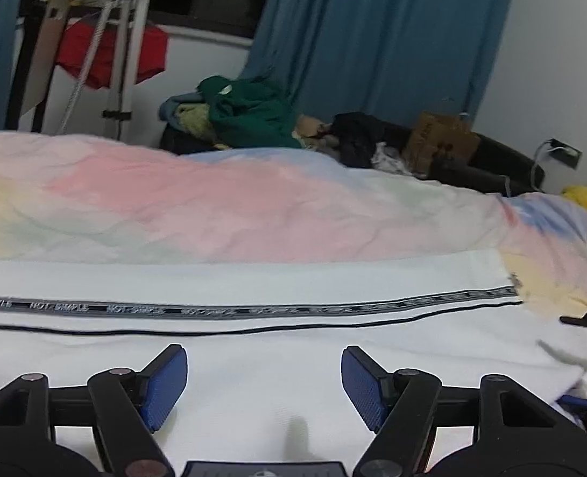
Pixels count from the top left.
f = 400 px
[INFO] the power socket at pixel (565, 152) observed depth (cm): 170
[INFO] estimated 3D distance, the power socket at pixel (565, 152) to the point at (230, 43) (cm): 176
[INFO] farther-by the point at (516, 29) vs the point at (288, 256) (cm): 141
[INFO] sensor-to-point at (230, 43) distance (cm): 174
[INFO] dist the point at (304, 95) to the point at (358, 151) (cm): 51
